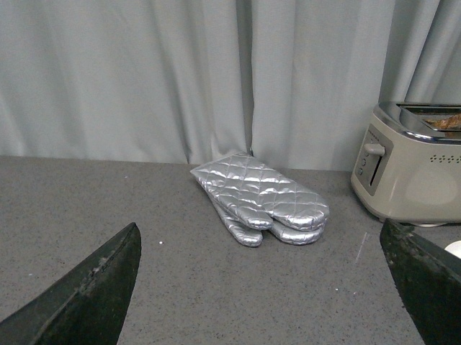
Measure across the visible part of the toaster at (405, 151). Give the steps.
Real span ≈ 22.5 cm
Endpoints: (405, 103), (405, 222)
Apparent span = 222 − 103 = 119 px
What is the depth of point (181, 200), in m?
0.578
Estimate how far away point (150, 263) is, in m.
0.441
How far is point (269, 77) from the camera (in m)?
0.561
